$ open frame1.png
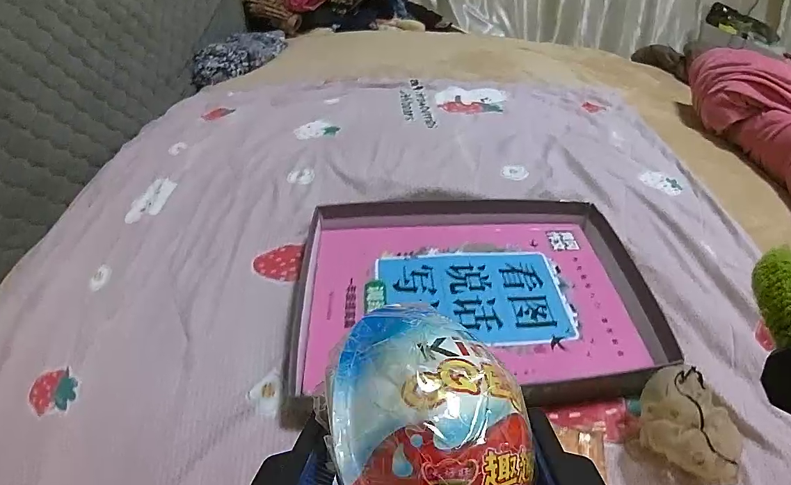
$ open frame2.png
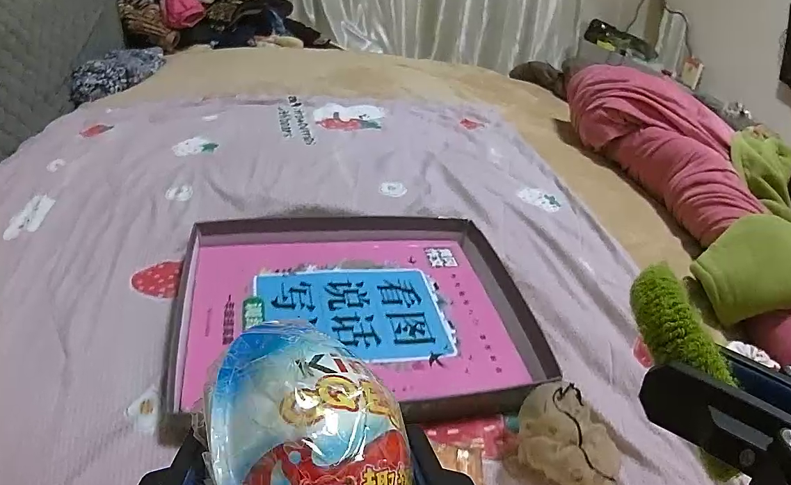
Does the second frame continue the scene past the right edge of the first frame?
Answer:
Yes
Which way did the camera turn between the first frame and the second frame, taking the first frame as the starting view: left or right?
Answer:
Right
